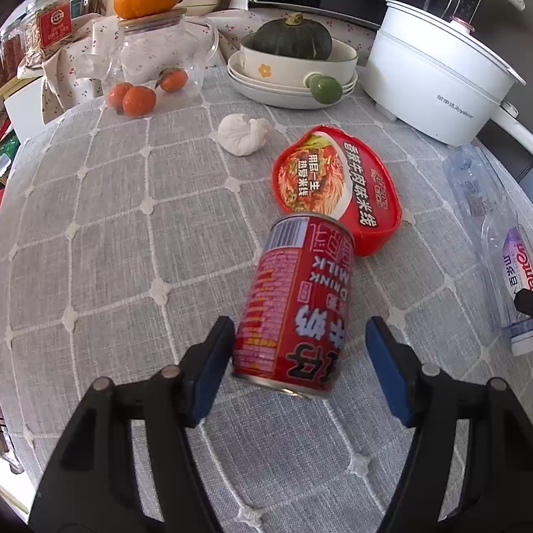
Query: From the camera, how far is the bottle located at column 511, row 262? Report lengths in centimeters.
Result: roughly 15.7 cm
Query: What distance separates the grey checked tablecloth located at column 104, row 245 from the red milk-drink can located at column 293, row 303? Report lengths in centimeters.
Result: roughly 14.3 cm
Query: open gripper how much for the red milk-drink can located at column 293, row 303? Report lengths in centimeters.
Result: roughly 4.4 cm
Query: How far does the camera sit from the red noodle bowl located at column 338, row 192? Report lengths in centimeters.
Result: roughly 17.2 cm
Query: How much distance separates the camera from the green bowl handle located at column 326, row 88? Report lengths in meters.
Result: roughly 0.198 m
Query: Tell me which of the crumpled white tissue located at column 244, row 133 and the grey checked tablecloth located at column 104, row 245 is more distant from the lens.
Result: the crumpled white tissue
